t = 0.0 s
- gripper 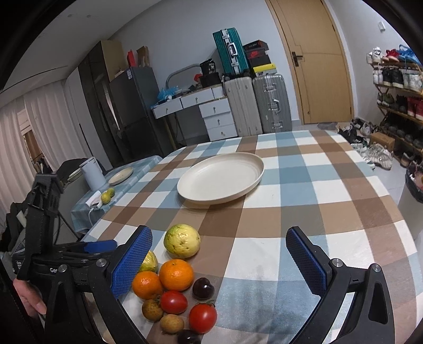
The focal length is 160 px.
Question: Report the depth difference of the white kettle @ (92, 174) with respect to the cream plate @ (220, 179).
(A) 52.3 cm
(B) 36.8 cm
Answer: (A) 52.3 cm

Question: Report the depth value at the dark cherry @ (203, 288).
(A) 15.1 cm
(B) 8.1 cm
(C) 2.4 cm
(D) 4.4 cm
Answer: (A) 15.1 cm

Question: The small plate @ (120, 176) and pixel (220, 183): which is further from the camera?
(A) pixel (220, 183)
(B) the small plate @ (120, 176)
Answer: (B) the small plate @ (120, 176)

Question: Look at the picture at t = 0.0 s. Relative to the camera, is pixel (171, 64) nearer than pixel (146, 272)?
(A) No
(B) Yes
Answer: (A) No

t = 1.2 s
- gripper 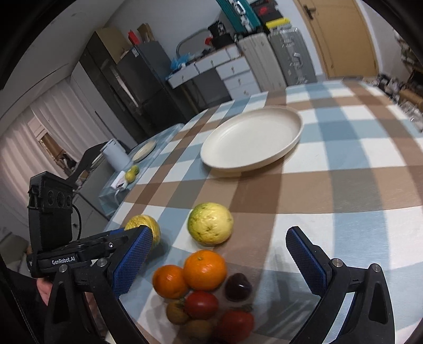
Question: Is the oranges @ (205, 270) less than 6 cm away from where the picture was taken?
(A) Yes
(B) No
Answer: (B) No

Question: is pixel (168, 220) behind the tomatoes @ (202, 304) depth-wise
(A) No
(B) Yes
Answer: (B) Yes

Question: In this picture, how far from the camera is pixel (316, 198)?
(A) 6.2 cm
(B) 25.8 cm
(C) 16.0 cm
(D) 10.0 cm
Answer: (C) 16.0 cm

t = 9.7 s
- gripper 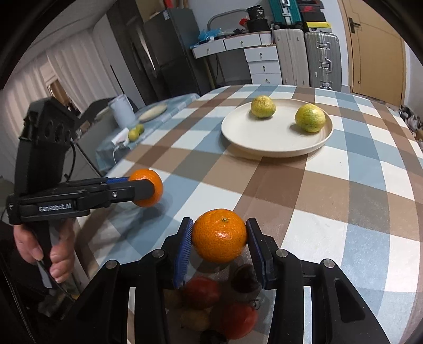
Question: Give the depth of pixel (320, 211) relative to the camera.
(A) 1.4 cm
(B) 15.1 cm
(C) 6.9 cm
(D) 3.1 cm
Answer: (B) 15.1 cm

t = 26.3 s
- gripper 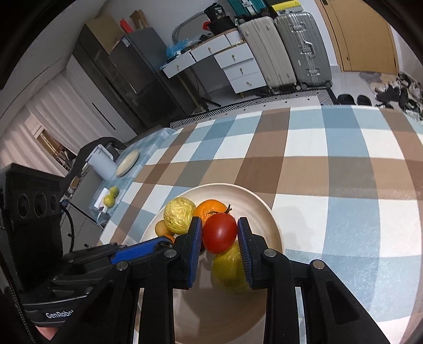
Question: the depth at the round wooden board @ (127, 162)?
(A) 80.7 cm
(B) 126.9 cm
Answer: (A) 80.7 cm

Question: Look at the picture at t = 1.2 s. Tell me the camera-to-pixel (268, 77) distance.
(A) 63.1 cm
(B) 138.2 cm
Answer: (B) 138.2 cm

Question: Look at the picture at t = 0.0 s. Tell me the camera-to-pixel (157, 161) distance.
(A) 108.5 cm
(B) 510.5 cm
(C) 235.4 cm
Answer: (A) 108.5 cm

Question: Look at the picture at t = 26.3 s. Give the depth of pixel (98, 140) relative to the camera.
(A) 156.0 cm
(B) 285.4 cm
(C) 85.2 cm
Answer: (A) 156.0 cm

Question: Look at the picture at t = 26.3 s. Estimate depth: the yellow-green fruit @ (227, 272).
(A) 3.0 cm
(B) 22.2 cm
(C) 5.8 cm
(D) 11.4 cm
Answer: (D) 11.4 cm

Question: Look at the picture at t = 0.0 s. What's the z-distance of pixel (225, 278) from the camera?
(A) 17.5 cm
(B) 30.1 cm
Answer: (A) 17.5 cm

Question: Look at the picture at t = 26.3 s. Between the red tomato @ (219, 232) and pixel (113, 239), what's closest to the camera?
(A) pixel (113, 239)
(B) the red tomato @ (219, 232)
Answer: (B) the red tomato @ (219, 232)

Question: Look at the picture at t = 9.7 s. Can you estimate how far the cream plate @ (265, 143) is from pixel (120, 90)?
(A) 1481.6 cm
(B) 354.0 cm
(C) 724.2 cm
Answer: (B) 354.0 cm

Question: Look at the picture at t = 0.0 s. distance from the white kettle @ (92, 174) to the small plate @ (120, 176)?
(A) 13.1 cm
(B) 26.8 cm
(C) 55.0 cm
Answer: (B) 26.8 cm

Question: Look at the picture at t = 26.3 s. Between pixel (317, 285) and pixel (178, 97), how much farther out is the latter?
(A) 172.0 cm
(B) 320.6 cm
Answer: (A) 172.0 cm

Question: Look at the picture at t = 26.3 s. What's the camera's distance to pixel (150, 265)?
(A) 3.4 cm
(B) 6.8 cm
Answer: (B) 6.8 cm

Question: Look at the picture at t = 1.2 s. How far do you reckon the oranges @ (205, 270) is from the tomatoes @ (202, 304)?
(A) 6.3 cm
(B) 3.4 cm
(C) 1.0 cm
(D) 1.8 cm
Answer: (B) 3.4 cm

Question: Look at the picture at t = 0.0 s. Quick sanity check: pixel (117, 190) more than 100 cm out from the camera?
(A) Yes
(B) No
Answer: (B) No

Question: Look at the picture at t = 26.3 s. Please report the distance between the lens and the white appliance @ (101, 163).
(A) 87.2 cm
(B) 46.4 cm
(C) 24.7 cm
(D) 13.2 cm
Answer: (A) 87.2 cm

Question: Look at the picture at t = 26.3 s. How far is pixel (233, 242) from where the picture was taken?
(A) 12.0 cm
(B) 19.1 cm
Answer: (A) 12.0 cm

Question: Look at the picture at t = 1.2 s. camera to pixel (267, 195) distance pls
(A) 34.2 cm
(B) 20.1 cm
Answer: (B) 20.1 cm

